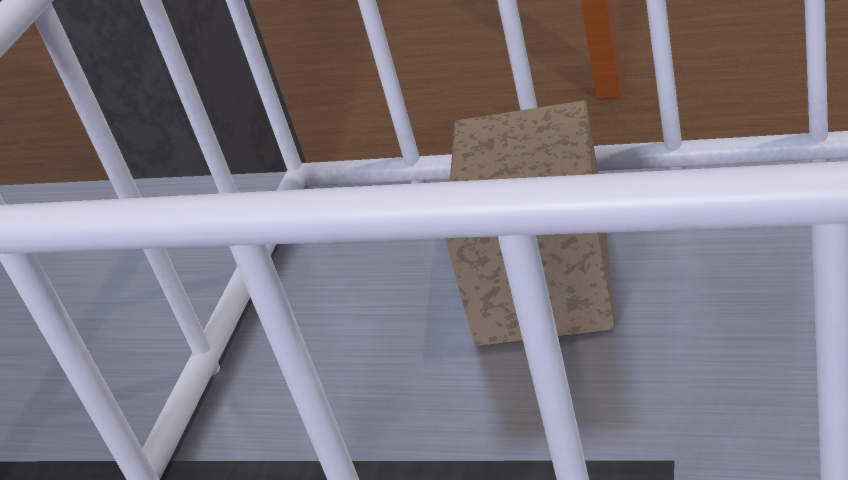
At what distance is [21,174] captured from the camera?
2.318 meters

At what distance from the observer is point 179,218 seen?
20.2 cm

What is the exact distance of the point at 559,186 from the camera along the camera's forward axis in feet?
0.598

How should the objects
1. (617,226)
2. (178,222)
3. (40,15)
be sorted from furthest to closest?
(40,15), (178,222), (617,226)

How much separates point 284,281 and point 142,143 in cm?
126.7

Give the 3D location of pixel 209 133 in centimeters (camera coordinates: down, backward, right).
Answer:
(-3.5, -39.1, -7.1)

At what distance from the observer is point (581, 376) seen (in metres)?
0.352

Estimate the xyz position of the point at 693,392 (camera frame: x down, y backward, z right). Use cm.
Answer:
(4.4, -33.7, 7.7)

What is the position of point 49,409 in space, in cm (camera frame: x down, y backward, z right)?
(5.7, -39.6, -12.6)

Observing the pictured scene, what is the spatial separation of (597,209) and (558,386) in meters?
0.043

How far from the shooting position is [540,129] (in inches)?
14.83

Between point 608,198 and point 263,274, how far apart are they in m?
0.065

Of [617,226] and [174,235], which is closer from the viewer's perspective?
[617,226]

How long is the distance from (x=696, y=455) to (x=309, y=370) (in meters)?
0.139

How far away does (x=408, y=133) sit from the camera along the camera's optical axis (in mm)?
436

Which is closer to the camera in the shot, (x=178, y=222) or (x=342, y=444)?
(x=178, y=222)

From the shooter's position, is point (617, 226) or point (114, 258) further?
point (114, 258)

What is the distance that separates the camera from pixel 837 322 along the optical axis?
0.606 ft

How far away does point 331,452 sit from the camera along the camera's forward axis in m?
0.236

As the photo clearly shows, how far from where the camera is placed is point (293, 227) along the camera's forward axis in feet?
0.643

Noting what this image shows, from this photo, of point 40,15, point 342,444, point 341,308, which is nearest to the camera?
point 342,444

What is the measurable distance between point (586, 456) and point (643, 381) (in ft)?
0.104

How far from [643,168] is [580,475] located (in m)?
0.214
